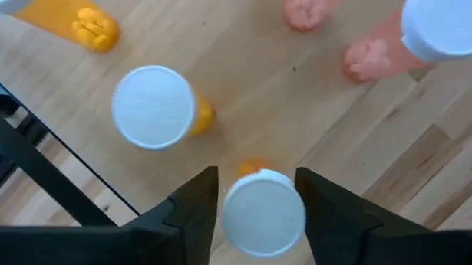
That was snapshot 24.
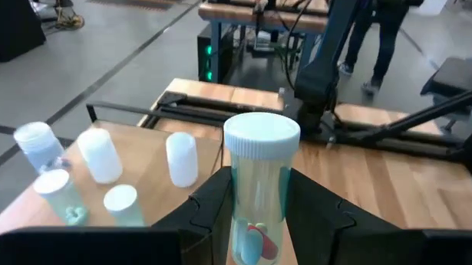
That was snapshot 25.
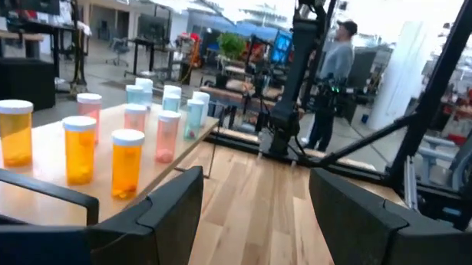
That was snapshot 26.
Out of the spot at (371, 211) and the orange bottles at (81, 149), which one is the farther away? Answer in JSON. {"answer": "orange bottles at (81, 149)"}
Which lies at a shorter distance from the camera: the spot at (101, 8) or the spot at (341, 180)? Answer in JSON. {"answer": "spot at (341, 180)"}
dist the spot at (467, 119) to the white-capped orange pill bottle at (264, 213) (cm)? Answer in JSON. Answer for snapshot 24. {"answer_cm": 31.9}
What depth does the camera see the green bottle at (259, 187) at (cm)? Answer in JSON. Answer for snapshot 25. {"answer_cm": 9.0}
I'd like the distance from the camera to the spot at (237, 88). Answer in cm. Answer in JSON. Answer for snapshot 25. {"answer_cm": 75.3}
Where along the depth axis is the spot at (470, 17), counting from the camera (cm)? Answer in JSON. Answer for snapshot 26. {"answer_cm": 59.3}
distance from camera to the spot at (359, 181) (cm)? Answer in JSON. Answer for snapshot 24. {"answer_cm": 28.4}
